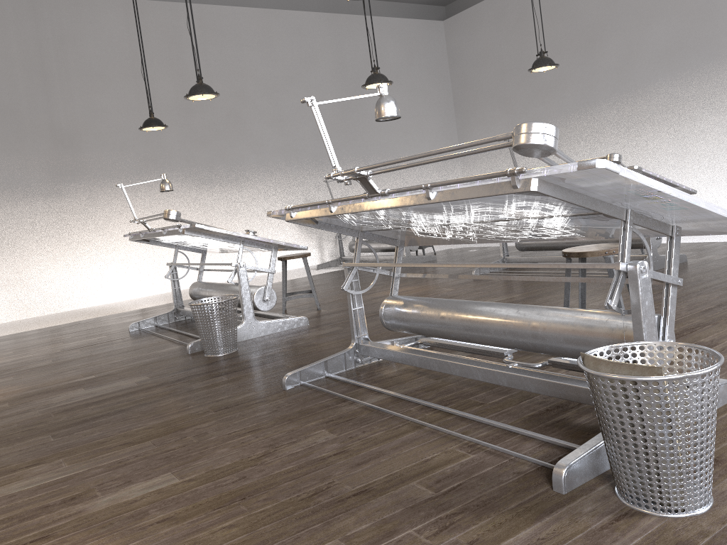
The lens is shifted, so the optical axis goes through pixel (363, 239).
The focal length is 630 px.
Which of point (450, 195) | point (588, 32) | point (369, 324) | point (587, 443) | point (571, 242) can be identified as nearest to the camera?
point (587, 443)

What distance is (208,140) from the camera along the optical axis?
982 cm

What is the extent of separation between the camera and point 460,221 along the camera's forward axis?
2717mm

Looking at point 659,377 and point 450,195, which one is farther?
point 450,195

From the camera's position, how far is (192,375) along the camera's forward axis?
12.5 ft

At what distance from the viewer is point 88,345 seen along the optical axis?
541 cm

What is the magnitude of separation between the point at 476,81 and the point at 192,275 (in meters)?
6.46

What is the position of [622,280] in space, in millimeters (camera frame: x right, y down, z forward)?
(836, 132, 2025)

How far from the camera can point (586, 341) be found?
7.64ft

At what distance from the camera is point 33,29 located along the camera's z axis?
8511mm

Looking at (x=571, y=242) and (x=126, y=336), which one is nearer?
(x=126, y=336)

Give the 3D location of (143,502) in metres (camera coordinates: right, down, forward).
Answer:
(-0.72, 0.87, 2.07)

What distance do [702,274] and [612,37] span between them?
5.90m

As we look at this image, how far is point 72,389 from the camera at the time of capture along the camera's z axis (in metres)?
3.84

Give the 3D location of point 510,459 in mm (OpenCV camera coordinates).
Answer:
(473, 709, 2027)

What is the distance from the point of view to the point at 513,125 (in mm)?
11463

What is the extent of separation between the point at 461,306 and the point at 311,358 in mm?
1240

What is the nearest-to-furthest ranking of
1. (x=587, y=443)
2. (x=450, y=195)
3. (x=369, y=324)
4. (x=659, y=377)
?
1. (x=659, y=377)
2. (x=587, y=443)
3. (x=450, y=195)
4. (x=369, y=324)

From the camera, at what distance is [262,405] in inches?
117

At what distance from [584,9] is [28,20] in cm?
817

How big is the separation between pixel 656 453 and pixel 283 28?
33.3ft

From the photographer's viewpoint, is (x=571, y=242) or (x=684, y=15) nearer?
(x=571, y=242)

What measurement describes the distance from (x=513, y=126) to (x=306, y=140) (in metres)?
3.80
